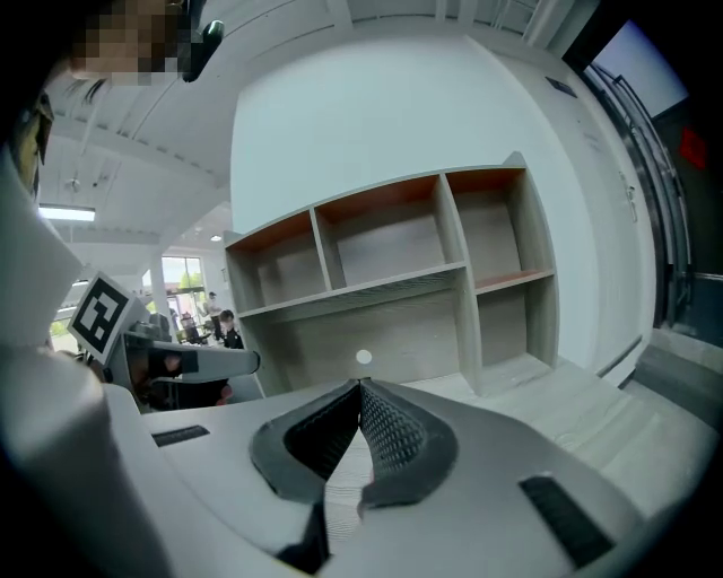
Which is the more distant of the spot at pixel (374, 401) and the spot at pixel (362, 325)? The spot at pixel (362, 325).
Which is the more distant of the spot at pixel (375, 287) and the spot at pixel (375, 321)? The spot at pixel (375, 321).
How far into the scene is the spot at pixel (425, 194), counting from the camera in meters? Roughly 0.423 meters.
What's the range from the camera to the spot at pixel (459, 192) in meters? Roughly 0.425 meters.
